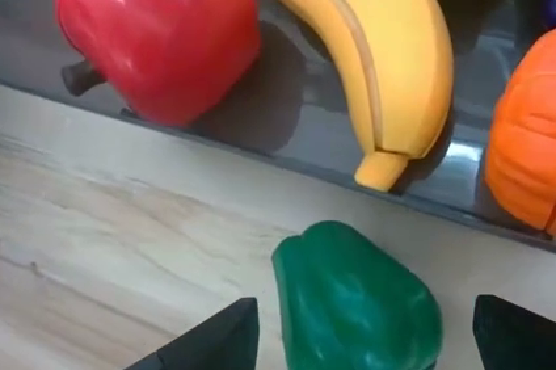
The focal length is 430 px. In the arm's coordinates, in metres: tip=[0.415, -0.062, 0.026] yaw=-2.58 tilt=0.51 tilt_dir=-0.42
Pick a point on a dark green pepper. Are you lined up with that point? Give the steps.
Dark green pepper: pixel (361, 315)
Spot straight below the gripper: (367, 311)
Offset right in the image ≈ 0.000 m
Offset up in the image ≈ 0.000 m
Image right, in the arm's axes = (cos(yaw), sin(yaw)) = (cos(-2.58), sin(-2.58)) = (-0.846, -0.533)
Image up, in the arm's axes = (-sin(yaw), cos(yaw)) = (0.533, -0.846)
Move = offset right × image right + offset up × image up = 0.000 × (-0.846, -0.533) + 0.000 × (0.533, -0.846) = (0.000, 0.000) m
New position = tip + move = (0.415, -0.062) + (0.000, 0.000) = (0.415, -0.062) m
Length of the move = √(0.000² + 0.000²) = 0.000 m
Lined up (within 0.02 m)? 0.000 < 0.02, so yes
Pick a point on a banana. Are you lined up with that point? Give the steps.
Banana: pixel (384, 37)
Spot straight below the gripper: (367, 311)
Offset right in the image ≈ 0.005 m
Offset up in the image ≈ 0.072 m
Image right, in the arm's axes = (cos(yaw), sin(yaw)) = (cos(-2.58), sin(-2.58)) = (-0.846, -0.533)
Image up, in the arm's axes = (-sin(yaw), cos(yaw)) = (0.533, -0.846)
Move = offset right × image right + offset up × image up = 0.005 × (-0.846, -0.533) + 0.072 × (0.533, -0.846) = (0.034, -0.064) m
New position = tip + move = (0.415, -0.062) + (0.034, -0.064) = (0.449, -0.126) m
Length of the move = √(0.034² + (-0.064)²) = 0.072 m
Lined up (within 0.02 m)? 0.072 ≥ 0.02, so no
